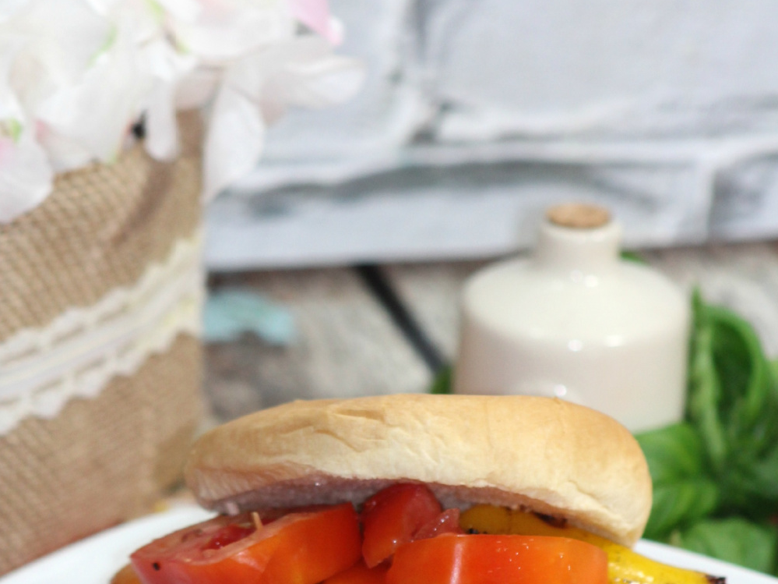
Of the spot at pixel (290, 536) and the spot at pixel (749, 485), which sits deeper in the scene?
The spot at pixel (749, 485).
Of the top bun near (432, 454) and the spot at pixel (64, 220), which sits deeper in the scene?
The spot at pixel (64, 220).
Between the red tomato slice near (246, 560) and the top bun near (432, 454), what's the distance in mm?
Around 48 millimetres.
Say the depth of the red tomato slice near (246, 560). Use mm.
Around 428 millimetres.
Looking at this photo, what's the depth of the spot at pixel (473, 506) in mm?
Around 450 millimetres.
